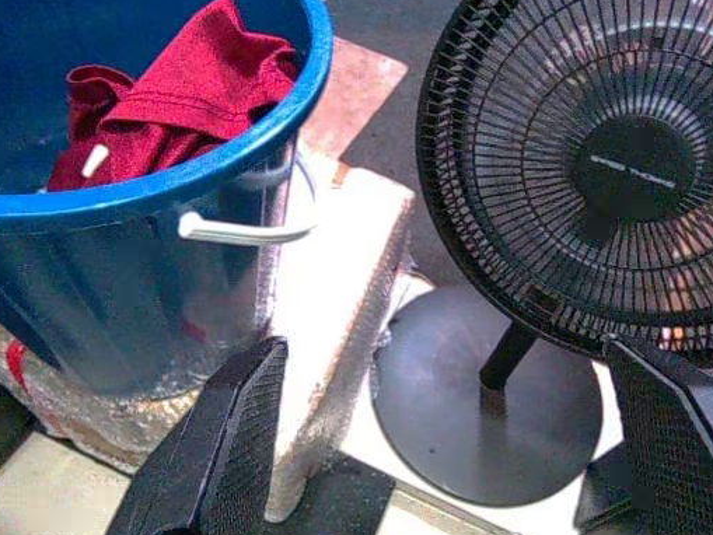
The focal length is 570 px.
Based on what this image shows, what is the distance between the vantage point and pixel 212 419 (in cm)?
8.4

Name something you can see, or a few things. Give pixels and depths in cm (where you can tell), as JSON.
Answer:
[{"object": "bucket", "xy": [105, 185]}, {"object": "red garment", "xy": [175, 90], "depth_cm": 38.6}]

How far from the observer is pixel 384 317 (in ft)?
2.548

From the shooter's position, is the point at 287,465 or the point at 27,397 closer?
the point at 287,465

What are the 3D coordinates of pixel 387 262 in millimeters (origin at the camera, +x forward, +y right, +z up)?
(687, 37, 5)

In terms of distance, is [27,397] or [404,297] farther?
[404,297]

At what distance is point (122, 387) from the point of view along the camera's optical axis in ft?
1.656

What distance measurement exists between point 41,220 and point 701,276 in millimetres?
430

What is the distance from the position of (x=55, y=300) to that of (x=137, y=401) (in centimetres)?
21.3

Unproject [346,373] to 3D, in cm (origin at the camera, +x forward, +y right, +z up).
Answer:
(63.1, -1.1, -11.8)

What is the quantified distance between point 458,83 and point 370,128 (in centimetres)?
71.0

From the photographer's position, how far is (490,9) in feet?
1.310

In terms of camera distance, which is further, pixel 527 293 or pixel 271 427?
pixel 527 293

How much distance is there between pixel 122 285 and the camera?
34.2 cm

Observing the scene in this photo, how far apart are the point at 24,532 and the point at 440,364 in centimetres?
55.7

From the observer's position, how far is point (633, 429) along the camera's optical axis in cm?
9.9

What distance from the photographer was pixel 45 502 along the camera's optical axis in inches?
28.10

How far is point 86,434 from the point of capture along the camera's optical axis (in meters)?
0.633
